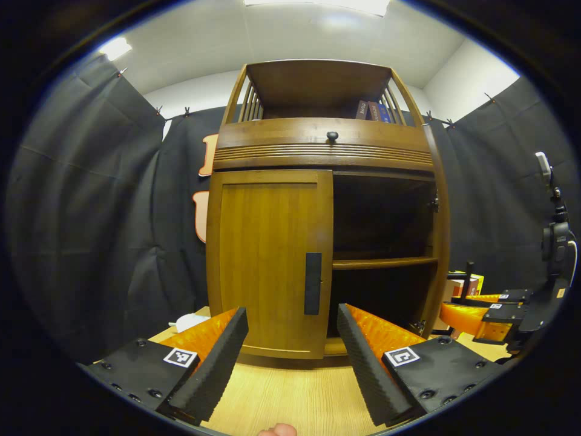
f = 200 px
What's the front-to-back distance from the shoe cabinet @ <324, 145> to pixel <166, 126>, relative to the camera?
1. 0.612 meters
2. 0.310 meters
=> 1. 0.612 meters
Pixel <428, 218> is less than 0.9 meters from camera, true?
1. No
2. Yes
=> 2. Yes
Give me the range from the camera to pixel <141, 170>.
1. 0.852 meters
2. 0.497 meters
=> 1. 0.852 meters
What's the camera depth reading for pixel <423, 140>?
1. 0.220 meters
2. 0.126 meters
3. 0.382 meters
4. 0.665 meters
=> 3. 0.382 meters
